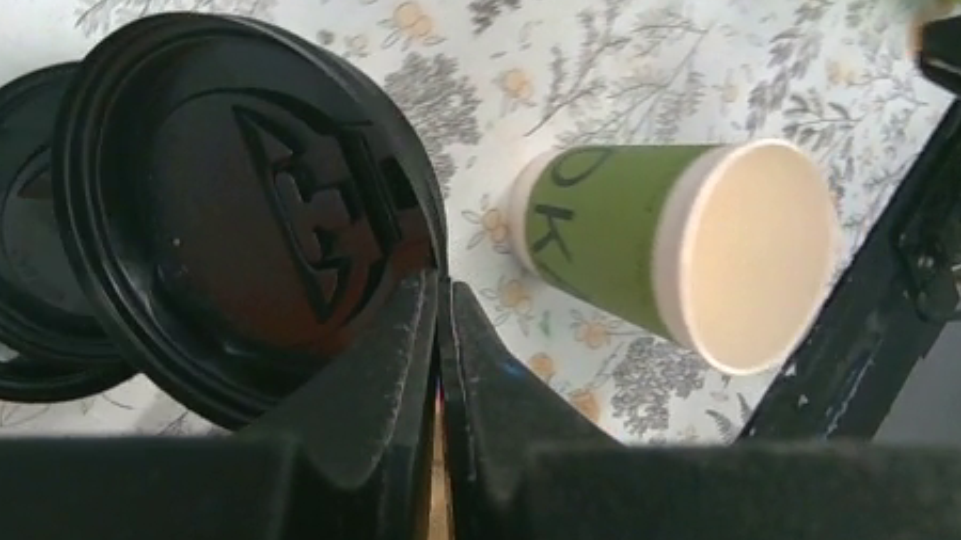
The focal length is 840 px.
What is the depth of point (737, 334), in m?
0.297
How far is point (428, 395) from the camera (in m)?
0.097
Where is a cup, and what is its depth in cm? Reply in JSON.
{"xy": [701, 242], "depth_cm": 27.8}
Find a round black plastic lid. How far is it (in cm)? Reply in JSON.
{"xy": [7, 272], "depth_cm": 23.6}
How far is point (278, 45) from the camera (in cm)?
15.4
